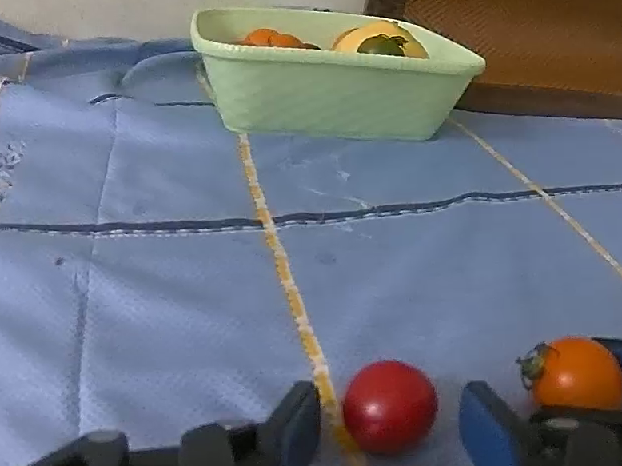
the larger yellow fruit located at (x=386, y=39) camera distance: 319 millimetres
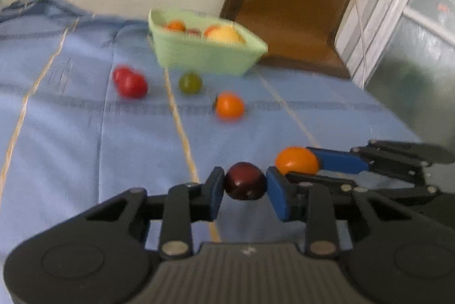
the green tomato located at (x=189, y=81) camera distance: 266 millimetres
